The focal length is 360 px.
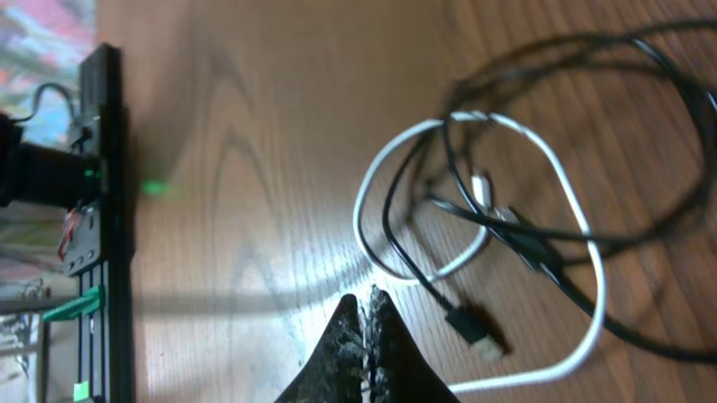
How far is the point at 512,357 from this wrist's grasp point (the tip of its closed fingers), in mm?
147

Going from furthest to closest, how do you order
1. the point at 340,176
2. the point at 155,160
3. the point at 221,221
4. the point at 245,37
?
the point at 155,160
the point at 245,37
the point at 221,221
the point at 340,176

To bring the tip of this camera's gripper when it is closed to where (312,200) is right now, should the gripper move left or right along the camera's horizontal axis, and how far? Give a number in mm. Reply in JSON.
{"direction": "left", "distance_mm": 34}

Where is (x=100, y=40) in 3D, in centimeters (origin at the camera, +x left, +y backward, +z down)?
(37.6, -53.1, -23.5)

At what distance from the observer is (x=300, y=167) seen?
299 millimetres

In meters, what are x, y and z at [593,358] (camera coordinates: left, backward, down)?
(-0.121, -0.183, 0.081)

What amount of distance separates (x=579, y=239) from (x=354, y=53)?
212 millimetres

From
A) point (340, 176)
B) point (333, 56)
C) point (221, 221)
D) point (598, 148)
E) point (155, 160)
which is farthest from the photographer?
point (155, 160)

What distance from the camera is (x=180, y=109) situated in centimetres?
39.7

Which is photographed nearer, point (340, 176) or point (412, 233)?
point (412, 233)

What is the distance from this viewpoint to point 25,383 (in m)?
2.002

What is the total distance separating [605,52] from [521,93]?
0.048 meters

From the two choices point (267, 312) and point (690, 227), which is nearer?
point (690, 227)

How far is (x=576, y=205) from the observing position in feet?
0.656

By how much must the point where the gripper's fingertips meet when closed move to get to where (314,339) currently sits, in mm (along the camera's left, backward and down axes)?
(29, -167, 66)

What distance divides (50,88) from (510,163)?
121.5 centimetres

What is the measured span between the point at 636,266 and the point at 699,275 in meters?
0.024

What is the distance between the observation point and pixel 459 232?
0.747 feet

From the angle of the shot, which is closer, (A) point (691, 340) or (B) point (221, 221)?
(A) point (691, 340)

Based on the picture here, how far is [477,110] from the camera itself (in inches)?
9.35

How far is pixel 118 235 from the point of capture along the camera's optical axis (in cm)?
39.2

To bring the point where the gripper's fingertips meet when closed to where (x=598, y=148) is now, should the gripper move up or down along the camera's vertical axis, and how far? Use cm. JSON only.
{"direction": "up", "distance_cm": 6.4}

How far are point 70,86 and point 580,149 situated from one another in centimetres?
122.1

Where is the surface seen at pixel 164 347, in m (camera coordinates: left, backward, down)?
(0.178, -0.337, 0.138)

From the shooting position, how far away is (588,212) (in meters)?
0.197

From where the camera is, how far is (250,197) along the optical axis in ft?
1.049

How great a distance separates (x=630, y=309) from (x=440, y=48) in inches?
7.73
